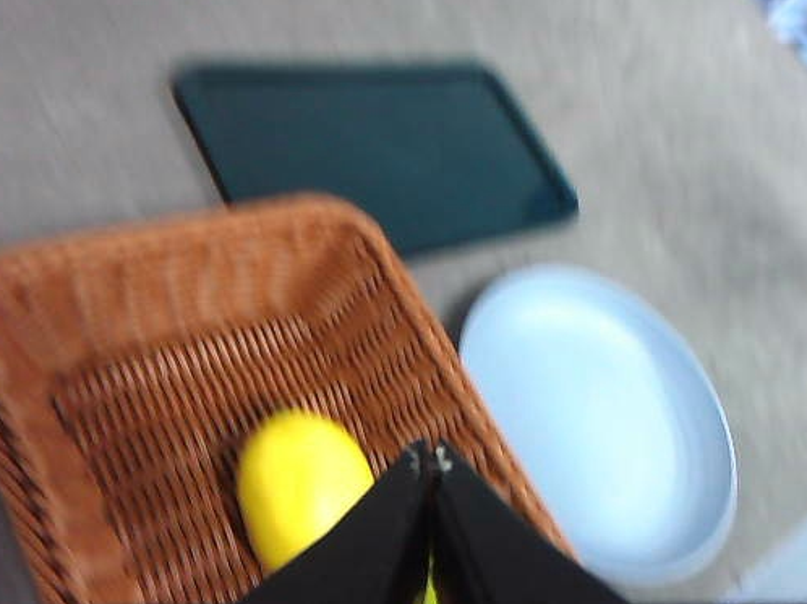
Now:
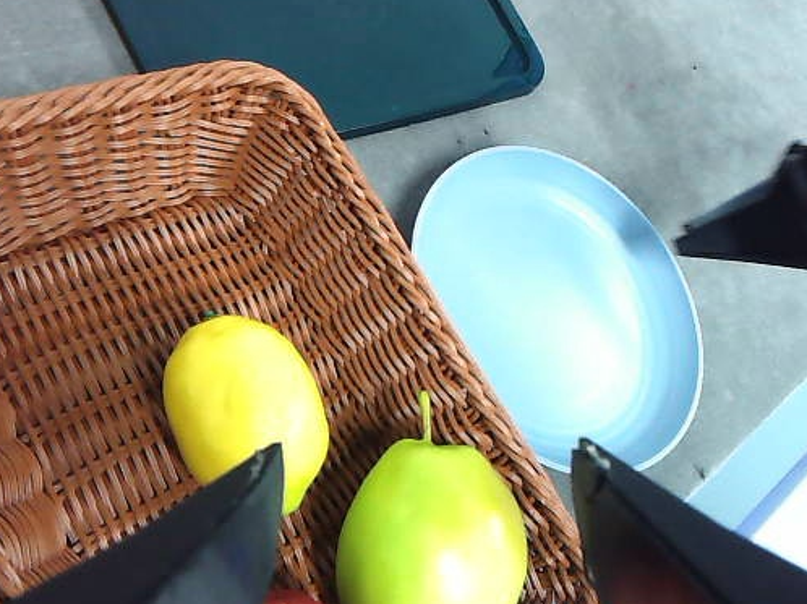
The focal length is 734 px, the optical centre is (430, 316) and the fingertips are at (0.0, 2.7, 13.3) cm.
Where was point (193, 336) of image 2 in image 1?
[267, 430]
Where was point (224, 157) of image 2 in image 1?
[298, 278]
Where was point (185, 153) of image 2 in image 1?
[265, 274]
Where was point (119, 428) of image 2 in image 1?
[192, 514]
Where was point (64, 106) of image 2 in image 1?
[171, 236]
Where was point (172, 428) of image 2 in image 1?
[243, 514]
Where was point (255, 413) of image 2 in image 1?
[319, 503]
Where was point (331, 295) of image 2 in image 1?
[385, 398]
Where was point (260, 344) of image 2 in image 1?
[326, 438]
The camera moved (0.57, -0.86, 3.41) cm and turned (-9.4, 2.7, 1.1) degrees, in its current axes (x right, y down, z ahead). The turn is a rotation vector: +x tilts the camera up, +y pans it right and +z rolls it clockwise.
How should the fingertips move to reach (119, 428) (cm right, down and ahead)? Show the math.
In image 1: (192, 514)
Lens distortion: small
With the camera's turn undone = (192, 514) rotated by (9.4, -2.7, -1.1) degrees = (164, 396)
Disparity in x = 164 - 119 = 45 px
Pixels from centre = 164 - 430 = -266 px
Depth = (focal length * move right - pixels from centre * move ahead) / disparity = (734 * 0.57 - (-266) * 3.41) / 45 = (418.38 - (-907.06)) / 45 = 1325.44 / 45 = 29.5 cm
Right of the camera = (x - centre x) * depth / focal length = (119 - 430) * 29.5 / 734 = -12.5 cm
Down from the camera = (y - centre y) * depth / focal length = (428 - 316) * 29.5 / 734 = 4.5 cm
From the fingertips = (right, down, depth) - fingertips = (-12.5, 4.5, 29.5) - (0.0, 2.7, 13.3) = (-12.5, 1.8, 16.2) cm
Is that point where the fingertips would close? no
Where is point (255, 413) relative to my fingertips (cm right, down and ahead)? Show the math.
In image 1: (319, 503)
Lens distortion: small
With the camera's turn undone = (319, 503) rotated by (9.4, -2.7, -1.1) degrees = (289, 382)
Disparity in x = 289 - 255 = 34 px
Pixels from centre = 289 - 430 = -141 px
Depth = (focal length * move right - pixels from centre * move ahead) / disparity = (734 * 0.57 - (-141) * 3.41) / 34 = (418.38 - (-480.81)) / 34 = 899.19 / 34 = 26.4 cm
Right of the camera = (x - centre x) * depth / focal length = (255 - 430) * 26.4 / 734 = -6.3 cm
Down from the camera = (y - centre y) * depth / focal length = (413 - 316) * 26.4 / 734 = 3.5 cm
From the fingertips = (right, down, depth) - fingertips = (-6.3, 3.5, 26.4) - (0.0, 2.7, 13.3) = (-6.3, 0.8, 13.1) cm
Is that point where the fingertips would close? no
